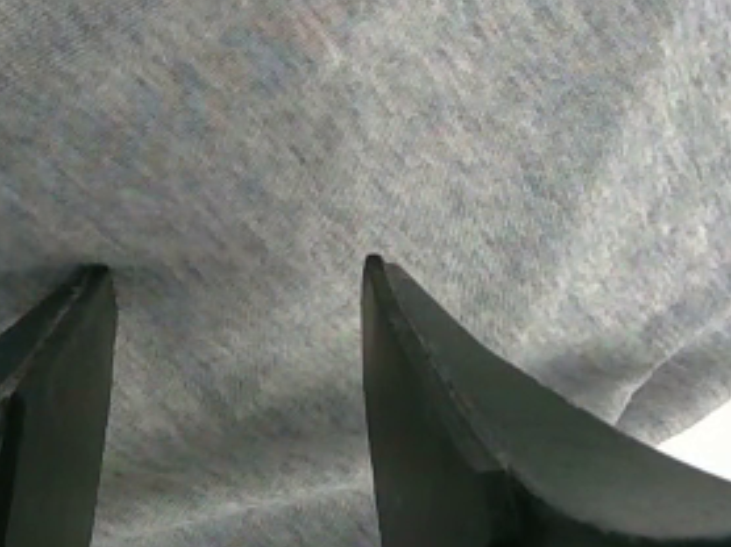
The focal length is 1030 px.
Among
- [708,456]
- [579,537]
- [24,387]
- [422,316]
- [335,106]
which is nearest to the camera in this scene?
[579,537]

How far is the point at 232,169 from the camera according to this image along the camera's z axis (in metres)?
0.148

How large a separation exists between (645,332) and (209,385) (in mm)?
102

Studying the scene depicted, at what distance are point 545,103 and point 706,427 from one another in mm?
129

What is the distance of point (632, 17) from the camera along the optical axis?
0.169 m

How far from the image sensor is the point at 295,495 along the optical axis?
0.638ft

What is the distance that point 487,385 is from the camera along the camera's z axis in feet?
0.333

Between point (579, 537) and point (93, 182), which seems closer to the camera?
point (579, 537)

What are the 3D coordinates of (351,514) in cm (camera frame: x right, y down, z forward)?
(-0.3, 4.6, 20.4)

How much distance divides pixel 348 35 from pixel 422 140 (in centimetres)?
2.5

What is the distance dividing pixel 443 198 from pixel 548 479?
97mm

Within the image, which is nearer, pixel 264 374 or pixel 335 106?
pixel 335 106

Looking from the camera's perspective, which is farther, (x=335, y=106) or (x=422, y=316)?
(x=335, y=106)

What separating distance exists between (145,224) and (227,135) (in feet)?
0.057

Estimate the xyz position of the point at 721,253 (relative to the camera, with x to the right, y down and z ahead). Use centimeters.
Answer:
(7.3, -0.5, 22.4)

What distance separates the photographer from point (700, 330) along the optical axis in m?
0.238

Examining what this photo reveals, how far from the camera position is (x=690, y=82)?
0.612ft

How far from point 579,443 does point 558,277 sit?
0.112 m

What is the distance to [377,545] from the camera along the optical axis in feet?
0.687

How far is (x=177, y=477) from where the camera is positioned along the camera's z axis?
0.176 meters

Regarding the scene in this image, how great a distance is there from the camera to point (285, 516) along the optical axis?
0.641 ft

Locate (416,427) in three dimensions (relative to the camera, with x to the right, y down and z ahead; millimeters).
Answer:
(5, 15, 106)

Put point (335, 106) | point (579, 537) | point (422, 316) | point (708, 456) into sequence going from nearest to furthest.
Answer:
1. point (579, 537)
2. point (422, 316)
3. point (335, 106)
4. point (708, 456)
